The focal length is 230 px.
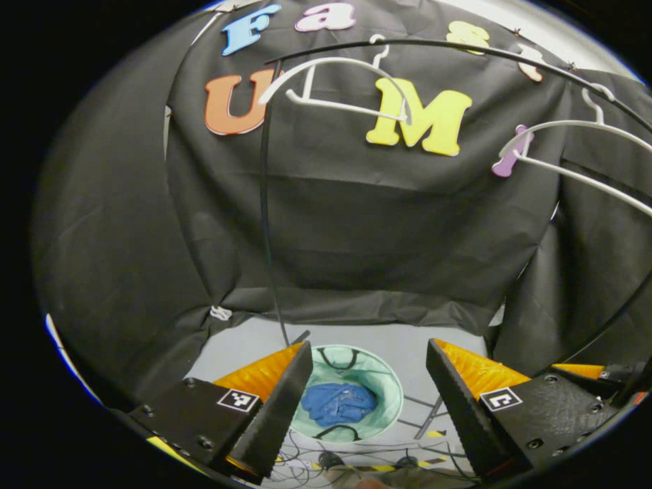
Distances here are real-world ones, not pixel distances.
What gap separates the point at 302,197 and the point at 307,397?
782mm

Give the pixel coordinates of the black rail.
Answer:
(488, 52)

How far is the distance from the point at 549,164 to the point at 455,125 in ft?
1.477

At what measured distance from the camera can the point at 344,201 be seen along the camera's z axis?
742 millimetres

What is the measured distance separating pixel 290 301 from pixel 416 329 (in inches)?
26.76

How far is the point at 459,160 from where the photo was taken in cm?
58.6

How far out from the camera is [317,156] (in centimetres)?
67.0

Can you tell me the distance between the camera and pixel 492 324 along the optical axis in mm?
890

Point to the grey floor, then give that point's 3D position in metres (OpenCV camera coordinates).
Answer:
[408, 343], at (0.397, 0.575, 0.985)

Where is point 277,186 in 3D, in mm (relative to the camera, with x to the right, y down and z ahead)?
(-175, -224, 751)

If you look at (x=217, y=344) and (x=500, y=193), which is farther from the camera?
(x=217, y=344)

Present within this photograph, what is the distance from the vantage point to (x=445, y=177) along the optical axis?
627 millimetres

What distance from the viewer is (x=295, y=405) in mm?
107

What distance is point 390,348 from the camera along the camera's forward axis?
0.976 meters

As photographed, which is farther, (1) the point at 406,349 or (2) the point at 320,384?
(1) the point at 406,349

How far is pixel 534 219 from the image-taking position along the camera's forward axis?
617 millimetres

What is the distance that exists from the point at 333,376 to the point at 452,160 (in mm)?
905

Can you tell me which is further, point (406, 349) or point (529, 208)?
point (406, 349)

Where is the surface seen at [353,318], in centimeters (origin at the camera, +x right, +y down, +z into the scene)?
(12.9, 43.2, 109.6)
